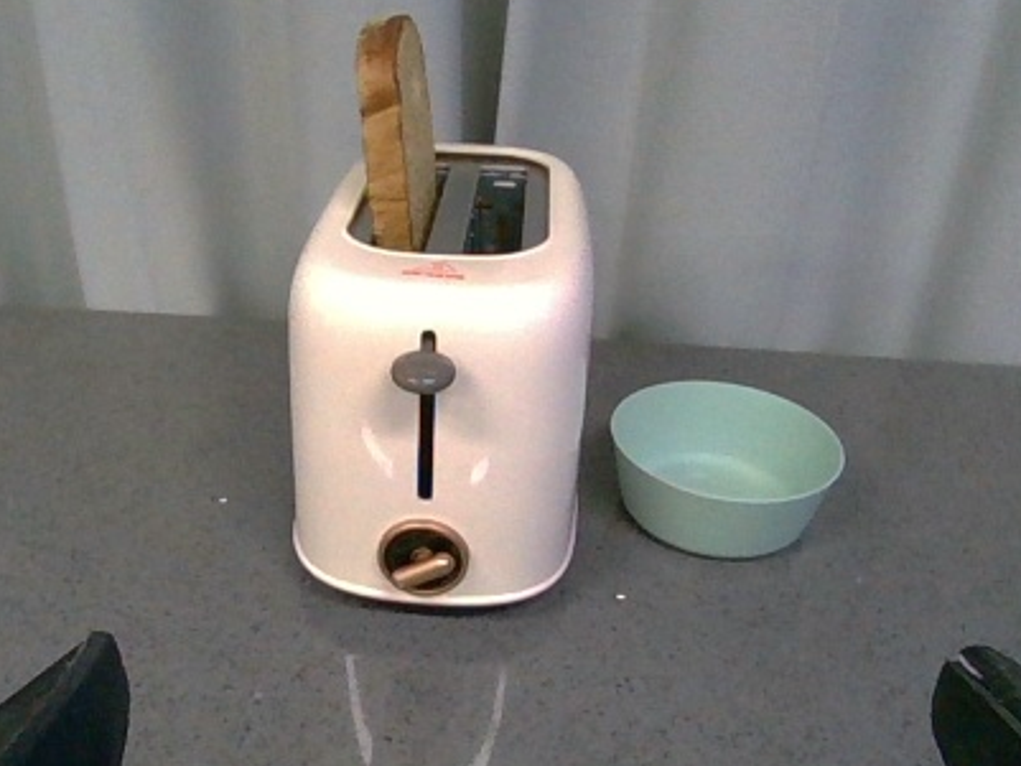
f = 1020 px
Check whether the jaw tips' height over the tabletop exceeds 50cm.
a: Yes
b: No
b
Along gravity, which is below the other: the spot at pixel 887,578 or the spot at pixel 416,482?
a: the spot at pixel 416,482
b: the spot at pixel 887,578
b
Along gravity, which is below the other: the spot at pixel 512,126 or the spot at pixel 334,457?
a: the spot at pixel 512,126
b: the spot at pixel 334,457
b
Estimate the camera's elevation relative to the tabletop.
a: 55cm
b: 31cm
b
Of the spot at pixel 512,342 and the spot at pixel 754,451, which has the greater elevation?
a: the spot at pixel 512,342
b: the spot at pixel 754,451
a
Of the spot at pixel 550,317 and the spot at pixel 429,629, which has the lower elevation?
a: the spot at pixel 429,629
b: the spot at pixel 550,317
a
